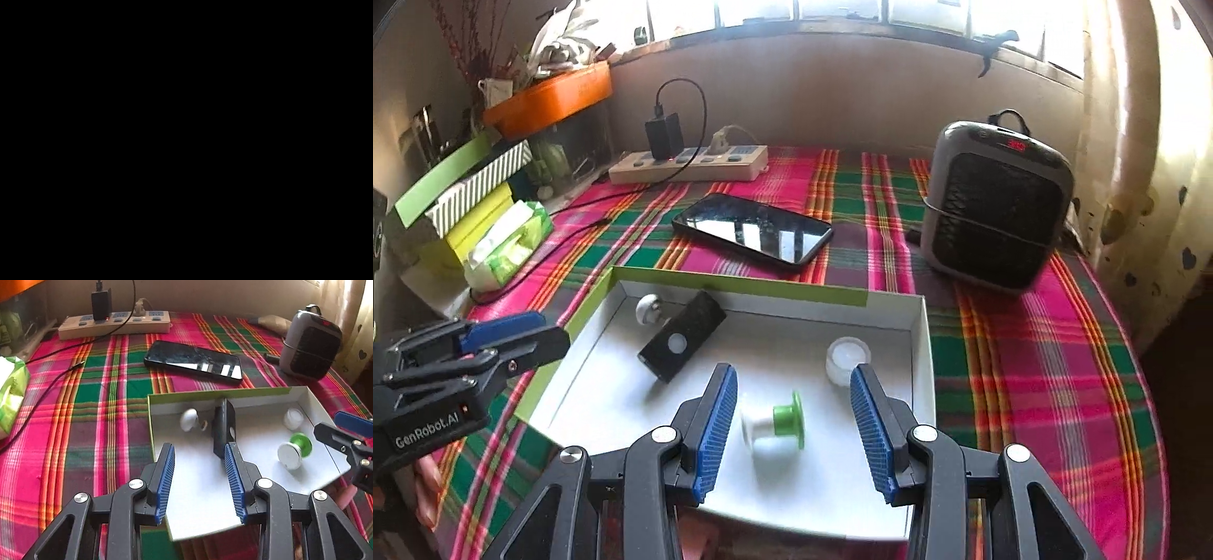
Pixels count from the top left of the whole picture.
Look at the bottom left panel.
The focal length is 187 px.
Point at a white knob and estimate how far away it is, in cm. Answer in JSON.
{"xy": [189, 420], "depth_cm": 19.8}
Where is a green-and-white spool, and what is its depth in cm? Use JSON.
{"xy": [295, 452], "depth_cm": 17.5}
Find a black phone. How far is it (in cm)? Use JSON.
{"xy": [193, 365], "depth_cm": 29.1}
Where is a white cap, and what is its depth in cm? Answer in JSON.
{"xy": [293, 418], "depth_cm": 23.3}
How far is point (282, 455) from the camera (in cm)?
19.1
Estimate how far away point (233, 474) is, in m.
0.092
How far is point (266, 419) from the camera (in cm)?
24.8
